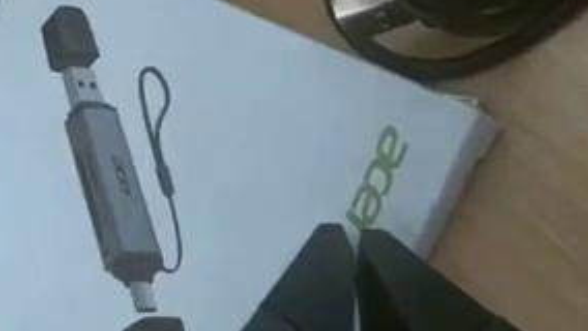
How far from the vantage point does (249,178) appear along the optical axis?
12.5cm

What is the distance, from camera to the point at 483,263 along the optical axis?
4.59 inches

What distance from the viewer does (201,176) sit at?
13.0 centimetres

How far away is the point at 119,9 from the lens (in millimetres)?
142

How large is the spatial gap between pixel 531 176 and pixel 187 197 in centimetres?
6.4

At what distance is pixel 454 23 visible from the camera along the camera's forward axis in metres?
0.11

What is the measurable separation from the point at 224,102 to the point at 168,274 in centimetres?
3.5

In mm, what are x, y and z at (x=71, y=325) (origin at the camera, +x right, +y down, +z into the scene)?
(-46, 33, 140)

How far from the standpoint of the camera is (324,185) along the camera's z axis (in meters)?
0.12

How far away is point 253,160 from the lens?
0.410ft

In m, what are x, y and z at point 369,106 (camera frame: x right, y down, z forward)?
(0.013, -0.010, 0.116)

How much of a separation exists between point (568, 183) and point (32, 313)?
112 millimetres

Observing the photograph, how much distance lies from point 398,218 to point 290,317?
4.4 centimetres

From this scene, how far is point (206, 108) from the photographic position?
0.13m

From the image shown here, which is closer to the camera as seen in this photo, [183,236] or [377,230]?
[377,230]

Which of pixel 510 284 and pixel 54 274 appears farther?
pixel 54 274

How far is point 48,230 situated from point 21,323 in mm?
21

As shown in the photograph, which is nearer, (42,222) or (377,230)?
(377,230)

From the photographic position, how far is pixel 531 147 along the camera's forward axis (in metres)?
0.12

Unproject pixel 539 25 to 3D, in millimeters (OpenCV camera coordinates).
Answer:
(42, -24, 113)

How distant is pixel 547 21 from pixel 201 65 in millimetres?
64
